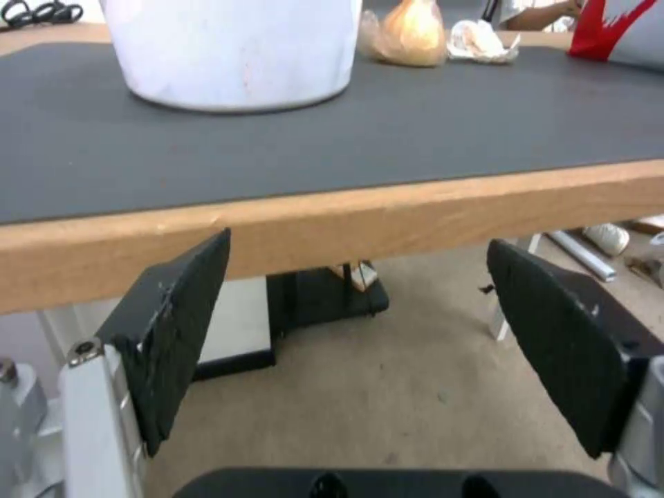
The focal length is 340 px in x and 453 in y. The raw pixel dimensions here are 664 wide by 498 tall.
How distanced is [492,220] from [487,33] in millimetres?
354

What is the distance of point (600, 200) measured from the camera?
18.5 centimetres

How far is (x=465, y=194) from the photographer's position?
162 millimetres

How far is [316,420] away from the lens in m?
0.951

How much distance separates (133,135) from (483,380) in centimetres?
112.0

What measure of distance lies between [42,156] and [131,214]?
0.077 m

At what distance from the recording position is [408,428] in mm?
943

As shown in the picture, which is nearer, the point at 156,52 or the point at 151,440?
the point at 151,440

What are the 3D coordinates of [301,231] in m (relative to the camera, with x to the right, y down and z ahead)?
(-0.013, -0.006, 0.146)

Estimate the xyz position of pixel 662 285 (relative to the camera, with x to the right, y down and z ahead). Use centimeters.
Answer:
(147.1, 11.6, 147.7)

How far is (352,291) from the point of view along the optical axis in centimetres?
128.6

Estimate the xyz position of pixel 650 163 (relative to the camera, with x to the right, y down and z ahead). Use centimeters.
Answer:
(19.2, -3.9, 20.0)

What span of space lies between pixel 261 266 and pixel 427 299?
1.263 metres

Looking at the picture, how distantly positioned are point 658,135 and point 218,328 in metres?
0.992

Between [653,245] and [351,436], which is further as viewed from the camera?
[653,245]

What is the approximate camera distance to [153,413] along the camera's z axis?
79 mm

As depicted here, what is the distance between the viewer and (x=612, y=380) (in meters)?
0.074

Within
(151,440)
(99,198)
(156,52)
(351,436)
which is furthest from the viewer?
(351,436)

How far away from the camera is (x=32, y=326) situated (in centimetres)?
72.8

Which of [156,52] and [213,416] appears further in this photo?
[213,416]

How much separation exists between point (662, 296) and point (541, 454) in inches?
40.70

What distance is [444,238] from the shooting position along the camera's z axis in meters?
0.167

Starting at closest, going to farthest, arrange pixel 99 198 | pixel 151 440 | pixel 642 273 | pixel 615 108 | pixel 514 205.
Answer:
1. pixel 151 440
2. pixel 99 198
3. pixel 514 205
4. pixel 615 108
5. pixel 642 273
